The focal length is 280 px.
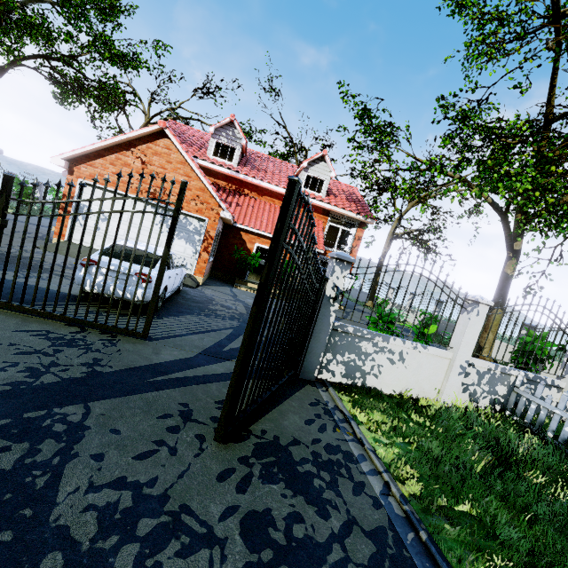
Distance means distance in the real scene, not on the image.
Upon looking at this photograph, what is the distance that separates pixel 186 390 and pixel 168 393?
281 millimetres

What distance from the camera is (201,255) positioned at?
12.4 meters

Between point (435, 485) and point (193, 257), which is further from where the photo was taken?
point (193, 257)

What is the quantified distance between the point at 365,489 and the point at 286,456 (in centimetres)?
93

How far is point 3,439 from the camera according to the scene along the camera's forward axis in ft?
7.97

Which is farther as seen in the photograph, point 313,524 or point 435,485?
point 435,485

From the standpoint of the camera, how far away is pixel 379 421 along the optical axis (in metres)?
4.78

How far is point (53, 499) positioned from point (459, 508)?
4.05 m

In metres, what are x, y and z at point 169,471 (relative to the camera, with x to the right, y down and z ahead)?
(-1.05, 1.72, 2.61)

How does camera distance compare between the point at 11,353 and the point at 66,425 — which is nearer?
the point at 66,425

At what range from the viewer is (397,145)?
15.7 meters

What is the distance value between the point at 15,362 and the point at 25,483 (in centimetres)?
201

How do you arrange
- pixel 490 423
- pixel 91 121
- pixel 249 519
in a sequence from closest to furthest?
1. pixel 249 519
2. pixel 490 423
3. pixel 91 121

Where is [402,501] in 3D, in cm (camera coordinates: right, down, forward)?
(128, 235, 306)

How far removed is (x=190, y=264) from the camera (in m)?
12.5

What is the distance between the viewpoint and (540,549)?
2850 millimetres

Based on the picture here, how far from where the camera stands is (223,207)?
12.0 metres

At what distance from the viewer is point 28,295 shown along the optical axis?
5.67 metres

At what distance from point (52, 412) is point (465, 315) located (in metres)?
7.21

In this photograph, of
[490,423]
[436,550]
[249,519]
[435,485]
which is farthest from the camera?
[490,423]

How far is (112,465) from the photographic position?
2492 mm

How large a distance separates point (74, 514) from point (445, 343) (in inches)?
733

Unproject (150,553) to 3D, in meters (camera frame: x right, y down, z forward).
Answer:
(-0.91, 1.83, 1.92)
